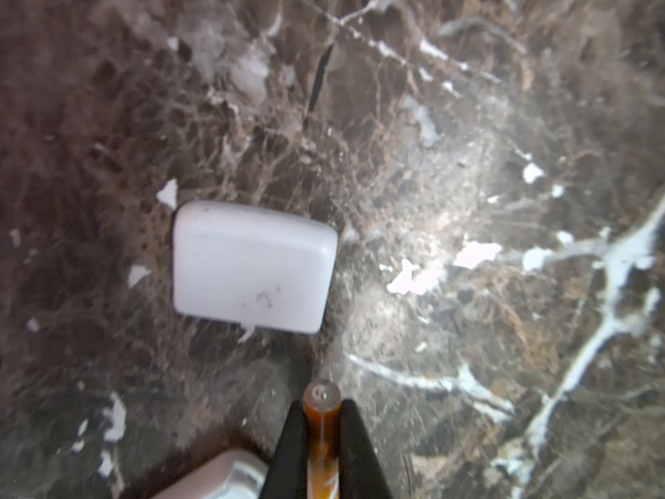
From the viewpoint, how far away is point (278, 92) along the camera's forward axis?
0.282 feet

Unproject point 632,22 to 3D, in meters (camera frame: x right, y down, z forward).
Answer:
(0.083, -0.059, 0.087)

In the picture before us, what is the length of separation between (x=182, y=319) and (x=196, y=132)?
0.058 meters

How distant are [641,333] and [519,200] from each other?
73 mm

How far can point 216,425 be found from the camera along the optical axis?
0.120 meters

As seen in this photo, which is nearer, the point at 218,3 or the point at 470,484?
the point at 218,3

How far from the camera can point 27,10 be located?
0.076 meters

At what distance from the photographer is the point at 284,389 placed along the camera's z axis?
4.62 inches

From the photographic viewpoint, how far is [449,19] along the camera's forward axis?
0.083 metres

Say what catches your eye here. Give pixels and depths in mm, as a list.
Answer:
- small white cover [254, 266]: 95 mm

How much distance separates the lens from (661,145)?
0.098 metres

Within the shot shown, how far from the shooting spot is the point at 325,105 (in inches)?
3.46

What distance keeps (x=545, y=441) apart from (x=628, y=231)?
0.278 ft

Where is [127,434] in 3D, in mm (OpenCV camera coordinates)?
(-79, 66, 119)

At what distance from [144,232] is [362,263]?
7.0 centimetres

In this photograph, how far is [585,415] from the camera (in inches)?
5.13

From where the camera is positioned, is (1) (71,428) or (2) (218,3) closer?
(2) (218,3)

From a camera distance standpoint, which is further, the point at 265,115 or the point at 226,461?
the point at 226,461
